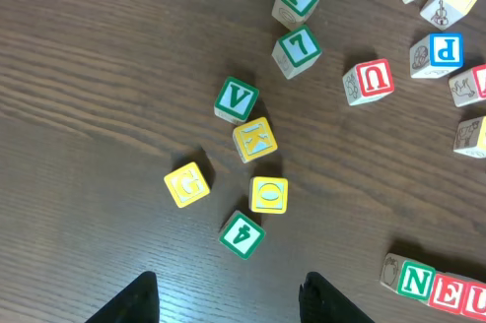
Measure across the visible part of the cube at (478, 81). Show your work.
Physical size ≈ 3.1 cm
Opposite edges: (474, 66), (484, 100)
Size in pixels = √((484 − 474)² + (100 − 66)²) = 35 px
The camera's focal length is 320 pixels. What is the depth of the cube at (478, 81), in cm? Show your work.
Depth = focal length × physical size ÷ size in pixels = 320 × 3.1 ÷ 35 = 28.3 cm
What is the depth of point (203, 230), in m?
0.300
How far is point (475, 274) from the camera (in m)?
0.305
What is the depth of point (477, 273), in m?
0.306
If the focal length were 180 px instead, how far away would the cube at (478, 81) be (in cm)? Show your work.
Depth = focal length × physical size ÷ size in pixels = 180 × 3.1 ÷ 35 = 15.9 cm
